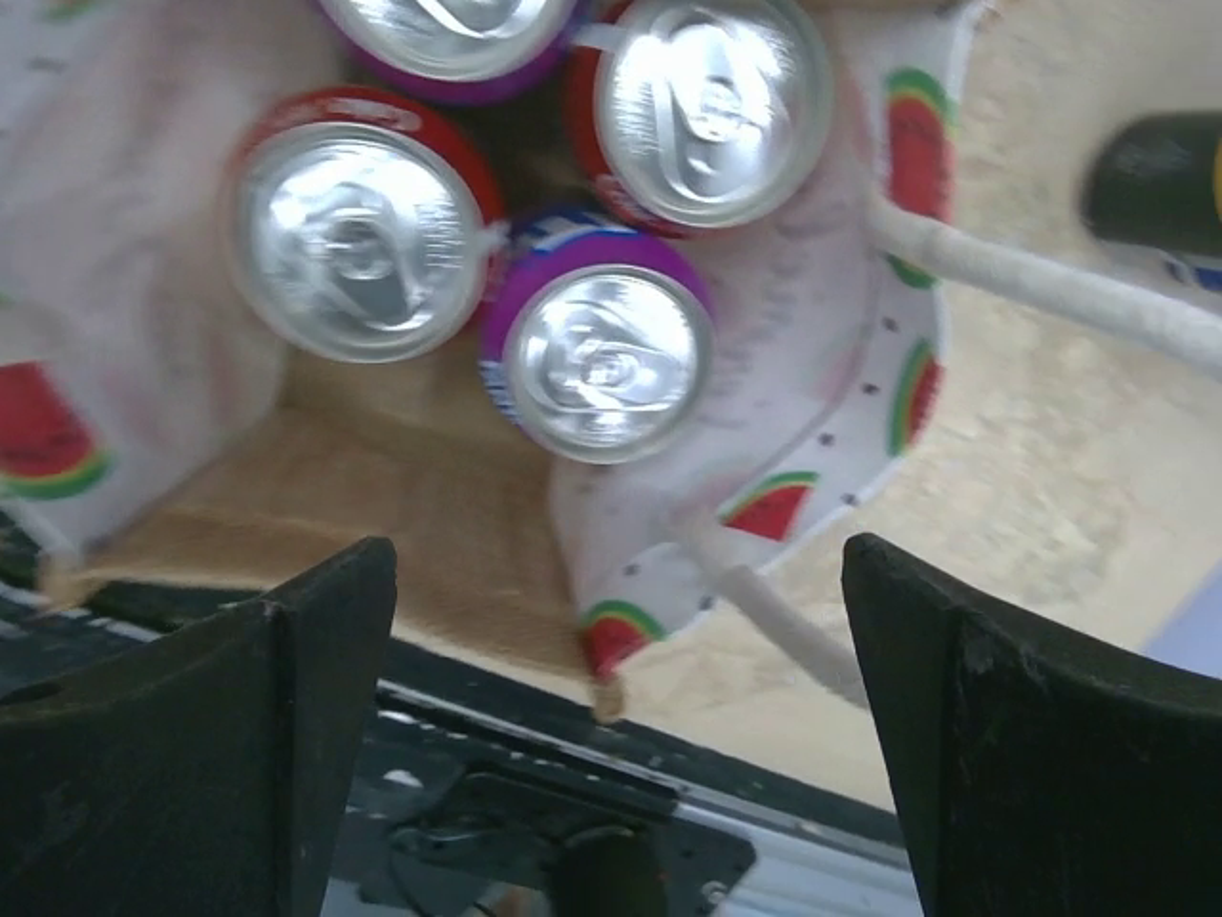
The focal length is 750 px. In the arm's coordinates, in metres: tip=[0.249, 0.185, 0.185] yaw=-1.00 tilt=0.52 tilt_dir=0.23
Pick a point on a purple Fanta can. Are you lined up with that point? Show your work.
Purple Fanta can: pixel (596, 352)
Spot straight below the gripper: (579, 446)
Gap right in the picture ≈ 0.005 m
Gap up in the picture ≈ 0.026 m
Picture right, in the arm's axes = (cos(yaw), sin(yaw)) = (cos(-1.00), sin(-1.00)) = (0.540, -0.841)
Picture up, in the arm's axes = (-sin(yaw), cos(yaw)) = (0.841, 0.540)
Move = gap right × picture right + gap up × picture up = 0.005 × (0.540, -0.841) + 0.026 × (0.841, 0.540) = (0.025, 0.010) m
Target = tip + move = (0.249, 0.185) + (0.025, 0.010) = (0.274, 0.195) m
Distance to move = √(0.025² + 0.010²) = 0.027 m
Lined up (within 0.02 m)? 0.027 ≥ 0.02, so no
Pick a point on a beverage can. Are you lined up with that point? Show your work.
Beverage can: pixel (363, 214)
Spot straight below the gripper: (579, 446)
Gap right in the picture ≈ -0.048 m
Gap up in the picture ≈ 0.060 m
Picture right, in the arm's axes = (cos(yaw), sin(yaw)) = (cos(-1.00), sin(-1.00)) = (0.540, -0.841)
Picture up, in the arm's axes = (-sin(yaw), cos(yaw)) = (0.841, 0.540)
Move = gap right × picture right + gap up × picture up = -0.048 × (0.540, -0.841) + 0.060 × (0.841, 0.540) = (0.025, 0.073) m
Target = tip + move = (0.249, 0.185) + (0.025, 0.073) = (0.274, 0.258) m
Distance to move = √(0.025² + 0.073²) = 0.077 m
Lined up (within 0.02 m)? 0.077 ≥ 0.02, so no
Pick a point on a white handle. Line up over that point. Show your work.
White handle: pixel (1142, 316)
Spot straight below the gripper: (579, 446)
Gap right in the picture ≈ 0.091 m
Gap up in the picture ≈ 0.046 m
Picture right, in the arm's axes = (cos(yaw), sin(yaw)) = (cos(-1.00), sin(-1.00)) = (0.540, -0.841)
Picture up, in the arm's axes = (-sin(yaw), cos(yaw)) = (0.841, 0.540)
Move = gap right × picture right + gap up × picture up = 0.091 × (0.540, -0.841) + 0.046 × (0.841, 0.540) = (0.088, -0.052) m
Target = tip + move = (0.249, 0.185) + (0.088, -0.052) = (0.337, 0.133) m
Distance to move = √(0.088² + (-0.052)²) = 0.102 m
Lined up already (within 0.02 m)? 0.102 ≥ 0.02, so no
